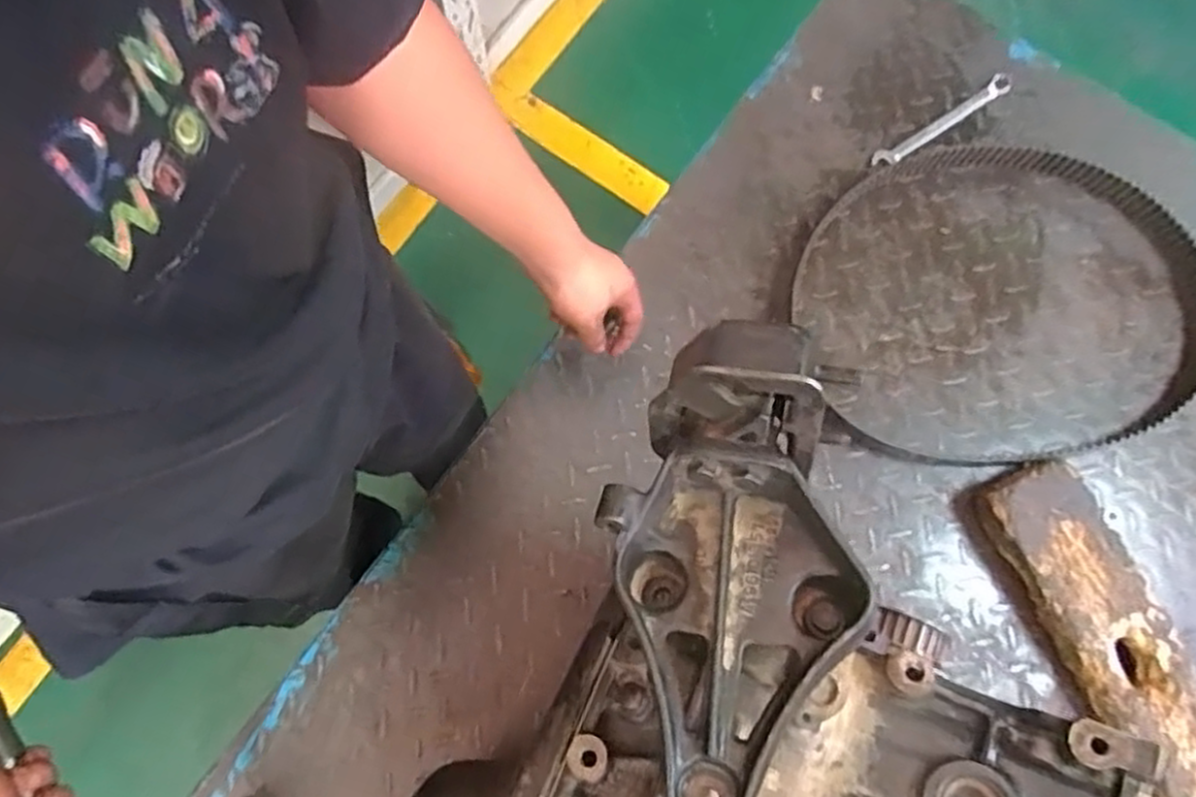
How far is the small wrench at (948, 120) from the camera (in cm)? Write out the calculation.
Edge pixels: (871, 165), (1010, 77)
Actual size across the view ≈ 17.4 cm
Size in pixels = √((1010 - 871)² + (165 - 77)²) = 165 px
Focal length ≈ 730 px
Distance from the camera = focal length × actual size / size in pixels = 730 × 17.4 / 165 = 77.0 cm
